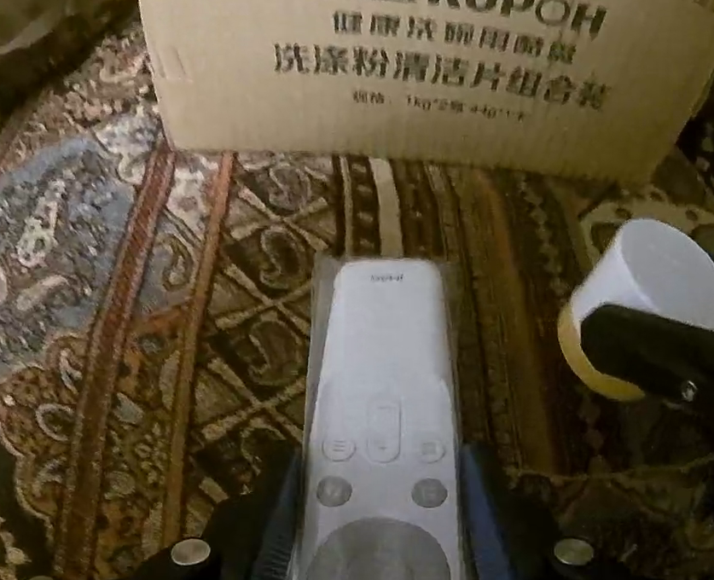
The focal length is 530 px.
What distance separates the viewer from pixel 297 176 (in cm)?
21.9

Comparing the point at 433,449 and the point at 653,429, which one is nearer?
the point at 433,449

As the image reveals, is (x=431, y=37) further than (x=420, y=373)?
Yes

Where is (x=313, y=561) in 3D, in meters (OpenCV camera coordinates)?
(-0.010, 0.057, 0.101)

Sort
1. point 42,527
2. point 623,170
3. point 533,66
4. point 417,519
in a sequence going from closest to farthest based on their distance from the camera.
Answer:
1. point 417,519
2. point 42,527
3. point 533,66
4. point 623,170

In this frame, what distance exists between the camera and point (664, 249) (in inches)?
4.68

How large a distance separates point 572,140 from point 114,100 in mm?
233

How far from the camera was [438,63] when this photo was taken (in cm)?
18.3

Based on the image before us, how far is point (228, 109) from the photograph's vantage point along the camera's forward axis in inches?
8.08

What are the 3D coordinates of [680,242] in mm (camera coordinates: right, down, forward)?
(86, -14, 121)

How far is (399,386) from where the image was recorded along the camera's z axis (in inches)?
4.98

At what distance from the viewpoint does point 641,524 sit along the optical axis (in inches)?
5.45

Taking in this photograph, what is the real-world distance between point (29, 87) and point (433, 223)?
0.860 feet

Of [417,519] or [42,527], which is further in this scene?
[42,527]

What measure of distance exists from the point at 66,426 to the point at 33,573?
0.163ft

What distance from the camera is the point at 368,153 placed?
0.227 metres

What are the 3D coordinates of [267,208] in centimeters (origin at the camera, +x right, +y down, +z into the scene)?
(-3.6, -3.3, 20.9)

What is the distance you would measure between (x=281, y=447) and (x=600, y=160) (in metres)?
0.191

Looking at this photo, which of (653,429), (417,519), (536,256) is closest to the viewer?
(417,519)

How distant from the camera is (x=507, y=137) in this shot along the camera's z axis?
0.699 feet

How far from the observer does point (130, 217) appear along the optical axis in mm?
203

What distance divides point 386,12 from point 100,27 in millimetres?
234

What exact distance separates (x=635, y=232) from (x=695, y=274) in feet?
0.066
